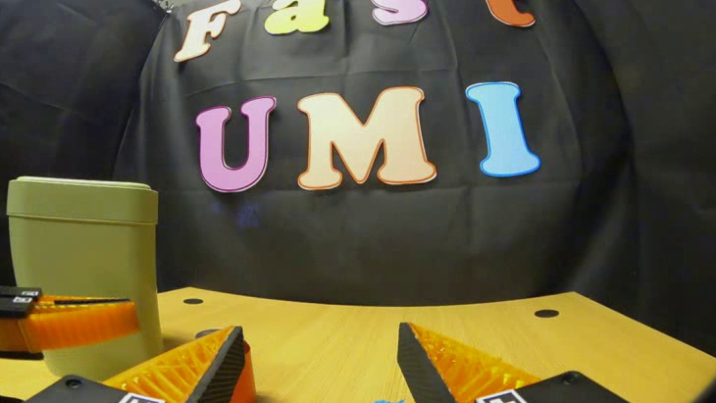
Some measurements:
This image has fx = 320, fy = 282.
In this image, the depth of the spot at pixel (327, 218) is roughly 79.8 cm.
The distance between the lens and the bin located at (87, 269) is 23.5 cm.
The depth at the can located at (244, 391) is 25.5 cm.
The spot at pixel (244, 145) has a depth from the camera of 86.7 cm.
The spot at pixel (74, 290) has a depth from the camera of 21.5 cm.
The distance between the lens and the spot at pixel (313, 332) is 57.0 cm.
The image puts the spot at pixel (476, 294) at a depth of 71.2 cm.
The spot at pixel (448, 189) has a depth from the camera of 74.0 cm.
